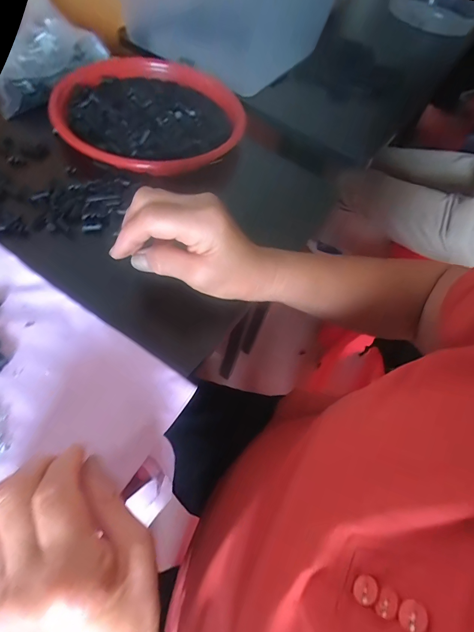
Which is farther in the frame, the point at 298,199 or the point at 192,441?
the point at 298,199

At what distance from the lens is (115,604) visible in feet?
0.560

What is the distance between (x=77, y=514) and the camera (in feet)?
0.593

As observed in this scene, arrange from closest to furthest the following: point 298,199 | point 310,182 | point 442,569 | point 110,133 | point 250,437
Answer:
1. point 442,569
2. point 110,133
3. point 250,437
4. point 310,182
5. point 298,199

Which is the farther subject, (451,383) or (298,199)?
(298,199)

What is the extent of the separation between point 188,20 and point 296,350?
86.9 centimetres

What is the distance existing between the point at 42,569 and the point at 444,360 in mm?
254

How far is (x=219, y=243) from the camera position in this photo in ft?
0.830

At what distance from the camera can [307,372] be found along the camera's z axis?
3.810ft

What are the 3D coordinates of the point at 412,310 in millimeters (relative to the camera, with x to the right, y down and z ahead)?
(181, -6, 356)

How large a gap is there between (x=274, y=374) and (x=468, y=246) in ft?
2.195

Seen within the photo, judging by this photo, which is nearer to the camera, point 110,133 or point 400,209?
point 110,133

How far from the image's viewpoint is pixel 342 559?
17.6 centimetres

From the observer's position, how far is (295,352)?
1137 millimetres

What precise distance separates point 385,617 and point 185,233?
24.1cm

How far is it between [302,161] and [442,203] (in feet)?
1.121

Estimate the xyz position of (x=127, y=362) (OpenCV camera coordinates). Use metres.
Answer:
(-0.091, 0.038, 0.285)

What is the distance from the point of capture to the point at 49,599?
0.506 ft

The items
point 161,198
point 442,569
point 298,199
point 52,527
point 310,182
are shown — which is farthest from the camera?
point 298,199

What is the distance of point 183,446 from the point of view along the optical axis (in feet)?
1.564

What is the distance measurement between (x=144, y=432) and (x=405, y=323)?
285 millimetres

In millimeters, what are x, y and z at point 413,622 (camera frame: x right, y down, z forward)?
(75, 130, 146)

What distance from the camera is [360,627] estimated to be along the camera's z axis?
0.154 metres
